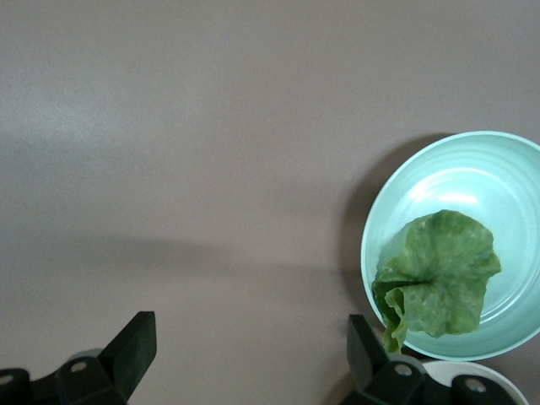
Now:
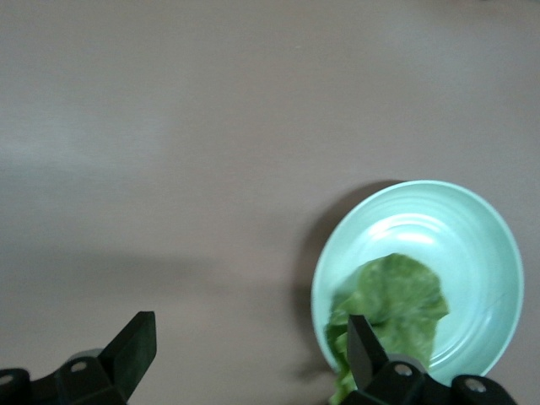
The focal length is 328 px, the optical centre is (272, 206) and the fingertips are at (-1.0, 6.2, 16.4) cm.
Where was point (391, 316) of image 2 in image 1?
[439, 273]
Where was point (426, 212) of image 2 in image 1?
[480, 166]
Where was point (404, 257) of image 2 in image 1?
[455, 214]
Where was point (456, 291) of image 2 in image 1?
[510, 248]
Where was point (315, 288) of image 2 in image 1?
[363, 244]
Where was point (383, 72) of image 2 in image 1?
[435, 14]
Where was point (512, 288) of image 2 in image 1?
out of view
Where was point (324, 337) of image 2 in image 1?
[372, 293]
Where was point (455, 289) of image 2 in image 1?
[508, 247]
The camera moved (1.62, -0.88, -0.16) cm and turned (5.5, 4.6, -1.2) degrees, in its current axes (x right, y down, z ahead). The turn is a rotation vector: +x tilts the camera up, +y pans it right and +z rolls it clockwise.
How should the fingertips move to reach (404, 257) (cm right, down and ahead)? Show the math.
Match in image 1: (455, 214)
Lens distortion: small
Corrected for the turn = (455, 214) rotated by (-5.5, -4.6, 1.2) degrees = (423, 248)
Parallax in x = 423 - 404 = 19 px
Pixels from centre = 423 - 272 = 151 px
Depth = (focal length * move right - pixels from centre * move ahead) / parallax = (328 * 1.62 - 151 * (-0.16)) / 19 = (531.36 - (-24.16)) / 19 = 555.52 / 19 = 29.2 cm
Right of the camera = (x - centre x) * depth / focal length = (404 - 272) * 29.2 / 328 = 11.8 cm
Down from the camera = (y - centre y) * depth / focal length = (257 - 206) * 29.2 / 328 = 4.5 cm
From the fingertips = (right, down, depth) - fingertips = (11.8, 4.5, 29.2) - (-1.0, 6.2, 16.4) = (12.8, -1.7, 12.8) cm
Would the fingertips close on that exact spot? no
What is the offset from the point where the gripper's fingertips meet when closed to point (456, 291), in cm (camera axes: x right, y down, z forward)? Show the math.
Match in image 1: (510, 248)
Lens distortion: small
Corrected for the turn = (510, 248) rotated by (-5.5, -4.6, 1.2) degrees = (474, 282)
Parallax in x = 474 - 456 = 18 px
Pixels from centre = 474 - 272 = 202 px
Depth = (focal length * move right - pixels from centre * move ahead) / parallax = (328 * 1.62 - 202 * (-0.16)) / 18 = (531.36 - (-32.32)) / 18 = 563.68 / 18 = 31.3 cm
Right of the camera: about 17.8 cm
Down from the camera: about 8.2 cm
From the fingertips = (right, down, depth) - fingertips = (17.8, 8.2, 31.3) - (-1.0, 6.2, 16.4) = (18.8, 2.0, 14.9) cm
Would the fingertips close on that exact spot? no
